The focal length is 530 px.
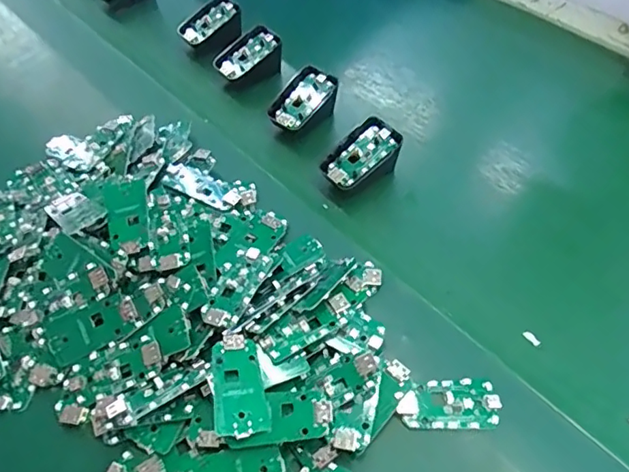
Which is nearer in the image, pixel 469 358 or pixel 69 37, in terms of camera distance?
pixel 469 358

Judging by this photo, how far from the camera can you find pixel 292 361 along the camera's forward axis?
34.6 centimetres

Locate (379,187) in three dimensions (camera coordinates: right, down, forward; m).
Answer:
(0.058, -0.044, 0.473)

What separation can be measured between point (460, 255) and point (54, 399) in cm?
31.8

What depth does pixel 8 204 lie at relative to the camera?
451 mm

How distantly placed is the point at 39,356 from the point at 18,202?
0.15 meters

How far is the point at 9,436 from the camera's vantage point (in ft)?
1.13

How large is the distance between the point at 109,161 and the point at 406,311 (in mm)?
286

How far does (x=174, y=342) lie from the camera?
35.4 centimetres

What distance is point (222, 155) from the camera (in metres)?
0.48

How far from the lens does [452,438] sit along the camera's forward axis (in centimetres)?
32.7

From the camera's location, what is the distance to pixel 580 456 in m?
0.32

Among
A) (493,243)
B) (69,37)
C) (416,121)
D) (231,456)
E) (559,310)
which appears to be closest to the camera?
(231,456)

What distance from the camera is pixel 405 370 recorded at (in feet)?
1.14

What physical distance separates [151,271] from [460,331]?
22.7cm

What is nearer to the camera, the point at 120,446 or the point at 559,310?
the point at 120,446

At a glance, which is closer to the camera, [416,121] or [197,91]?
[416,121]

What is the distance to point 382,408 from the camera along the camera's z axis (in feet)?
1.09

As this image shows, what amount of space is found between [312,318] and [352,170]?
0.15 metres

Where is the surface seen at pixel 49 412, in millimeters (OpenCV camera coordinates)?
(-175, 116, 350)

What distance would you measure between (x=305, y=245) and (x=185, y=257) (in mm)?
89

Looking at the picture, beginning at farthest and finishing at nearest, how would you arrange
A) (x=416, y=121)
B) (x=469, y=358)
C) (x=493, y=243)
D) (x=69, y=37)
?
(x=69, y=37) > (x=416, y=121) > (x=493, y=243) > (x=469, y=358)

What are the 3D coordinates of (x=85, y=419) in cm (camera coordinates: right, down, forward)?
(-14.8, 11.9, 34.2)
